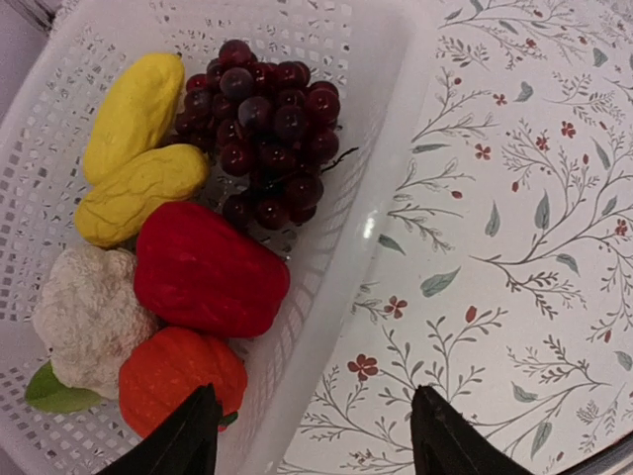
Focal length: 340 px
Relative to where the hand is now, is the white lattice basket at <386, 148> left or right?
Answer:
right
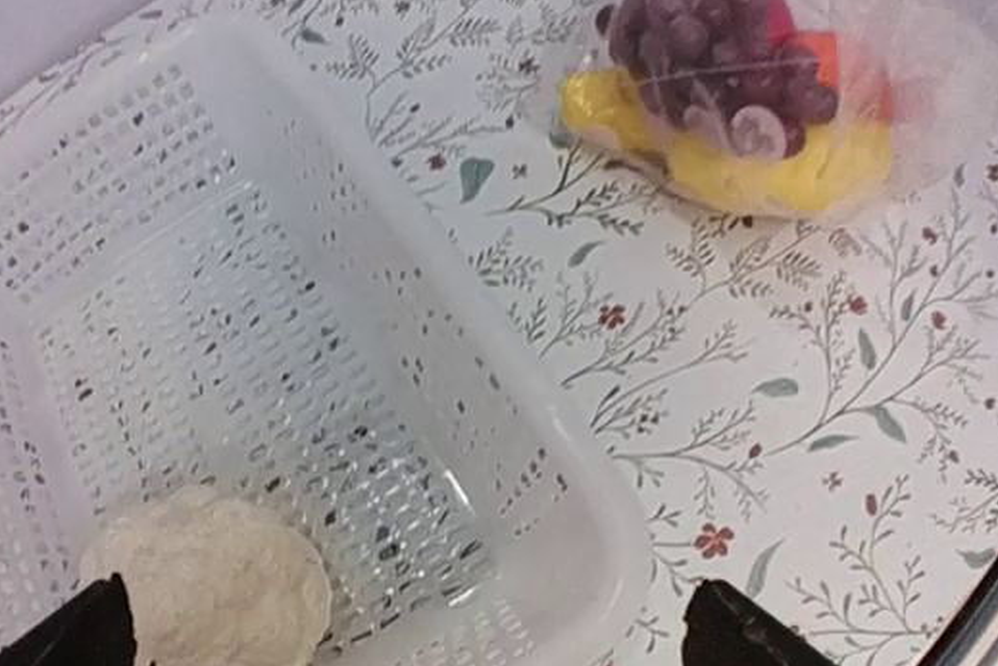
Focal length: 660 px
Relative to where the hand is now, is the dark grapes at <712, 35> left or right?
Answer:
right
